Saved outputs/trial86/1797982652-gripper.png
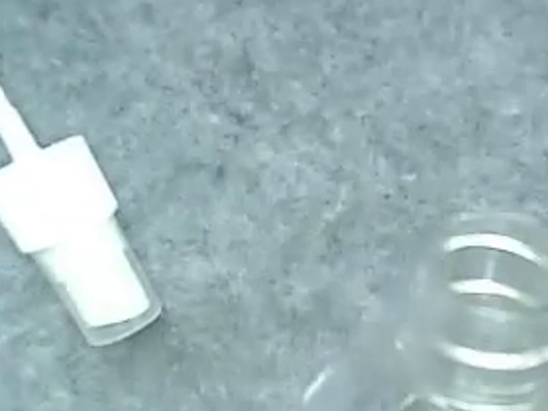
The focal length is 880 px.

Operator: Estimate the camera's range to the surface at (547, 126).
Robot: 0.184 m.
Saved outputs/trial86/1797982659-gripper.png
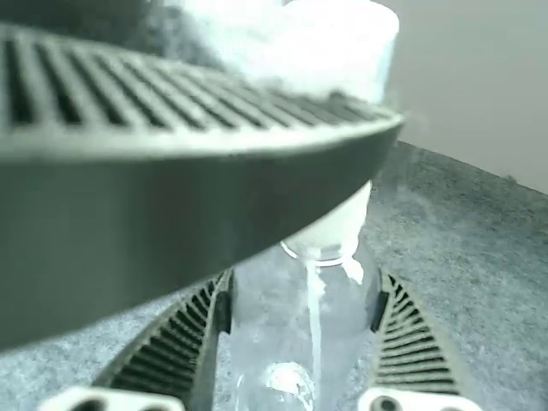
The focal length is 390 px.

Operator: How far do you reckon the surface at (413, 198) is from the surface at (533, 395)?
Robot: 0.187 m.
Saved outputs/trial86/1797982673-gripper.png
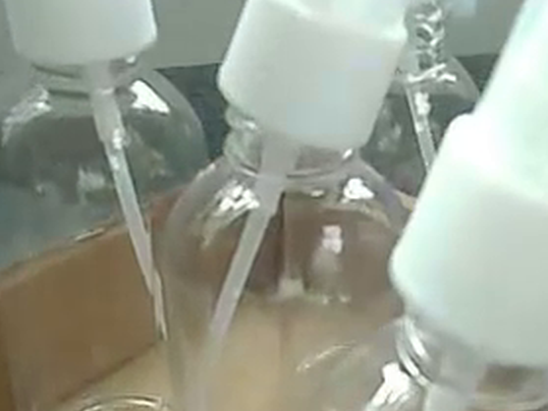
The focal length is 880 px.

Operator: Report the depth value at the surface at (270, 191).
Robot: 0.131 m.
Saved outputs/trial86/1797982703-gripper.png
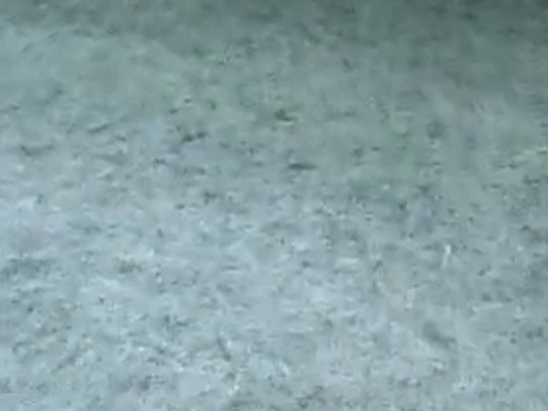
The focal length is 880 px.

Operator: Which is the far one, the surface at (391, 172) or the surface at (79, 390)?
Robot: The surface at (391, 172).
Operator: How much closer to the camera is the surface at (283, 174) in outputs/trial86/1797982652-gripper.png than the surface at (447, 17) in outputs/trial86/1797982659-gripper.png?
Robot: 0.178 m.
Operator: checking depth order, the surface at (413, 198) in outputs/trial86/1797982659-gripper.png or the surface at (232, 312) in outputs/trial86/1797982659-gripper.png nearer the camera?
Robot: The surface at (232, 312) in outputs/trial86/1797982659-gripper.png.
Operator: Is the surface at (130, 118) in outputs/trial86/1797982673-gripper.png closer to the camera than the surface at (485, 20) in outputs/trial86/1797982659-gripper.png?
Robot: Yes.
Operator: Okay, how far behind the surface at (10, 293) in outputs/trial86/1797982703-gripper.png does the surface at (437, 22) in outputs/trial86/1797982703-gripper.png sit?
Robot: 0.096 m.
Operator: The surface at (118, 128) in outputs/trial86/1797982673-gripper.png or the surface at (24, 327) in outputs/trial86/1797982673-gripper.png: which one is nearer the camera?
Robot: The surface at (118, 128) in outputs/trial86/1797982673-gripper.png.
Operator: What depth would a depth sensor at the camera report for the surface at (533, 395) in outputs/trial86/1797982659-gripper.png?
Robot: 0.219 m.
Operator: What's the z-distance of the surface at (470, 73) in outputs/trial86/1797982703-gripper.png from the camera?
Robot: 0.364 m.
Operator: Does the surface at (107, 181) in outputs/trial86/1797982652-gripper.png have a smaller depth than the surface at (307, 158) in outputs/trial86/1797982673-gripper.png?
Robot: No.
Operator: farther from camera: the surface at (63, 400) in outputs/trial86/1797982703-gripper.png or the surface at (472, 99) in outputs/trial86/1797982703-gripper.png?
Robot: The surface at (472, 99) in outputs/trial86/1797982703-gripper.png.
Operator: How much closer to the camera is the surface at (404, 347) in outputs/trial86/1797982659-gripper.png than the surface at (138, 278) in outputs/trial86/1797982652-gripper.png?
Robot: 0.108 m.
